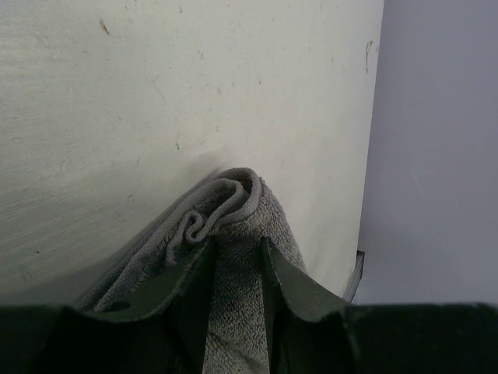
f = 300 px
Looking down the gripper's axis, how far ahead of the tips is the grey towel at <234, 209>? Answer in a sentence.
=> The gripper's remaining advance to be level with the grey towel at <234, 209> is 1 cm.
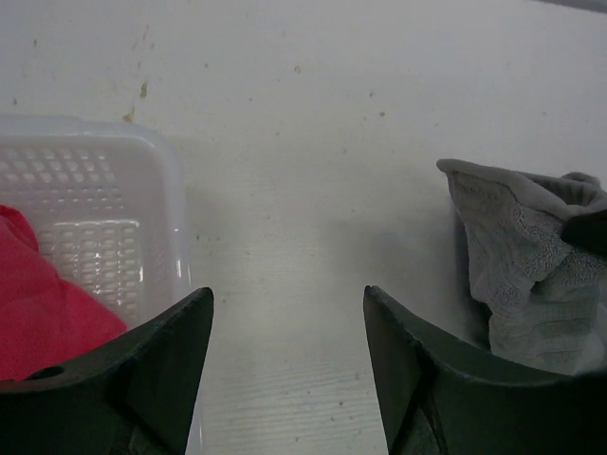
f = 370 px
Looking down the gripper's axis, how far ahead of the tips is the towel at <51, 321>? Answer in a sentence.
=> The gripper's remaining advance to be level with the towel at <51, 321> is 4 cm.
